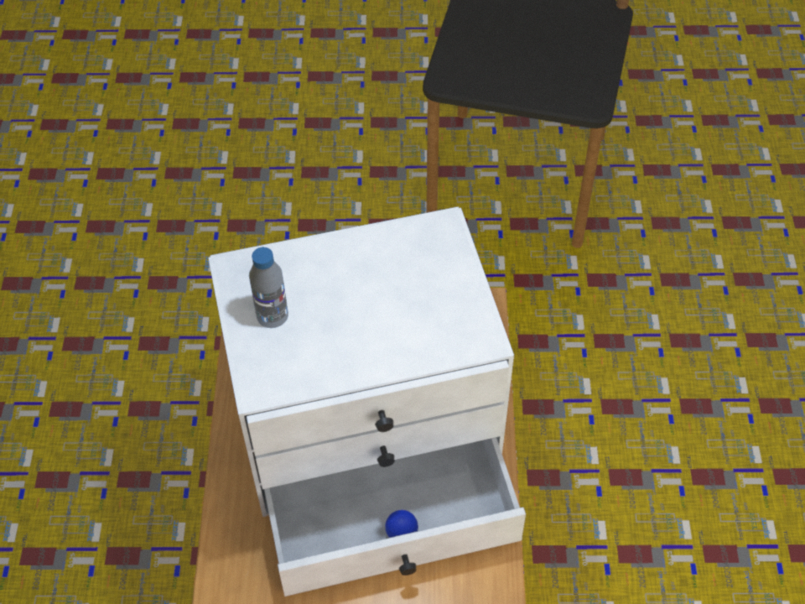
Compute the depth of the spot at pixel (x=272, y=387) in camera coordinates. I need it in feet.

5.6 ft

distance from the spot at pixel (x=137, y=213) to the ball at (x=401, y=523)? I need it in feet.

5.1 ft

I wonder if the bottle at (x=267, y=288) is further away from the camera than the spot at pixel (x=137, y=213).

no

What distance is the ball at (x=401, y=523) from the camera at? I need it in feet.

6.1 ft

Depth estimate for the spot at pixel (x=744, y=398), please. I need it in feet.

9.1 ft

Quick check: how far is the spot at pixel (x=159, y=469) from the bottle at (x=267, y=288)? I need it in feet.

3.7 ft

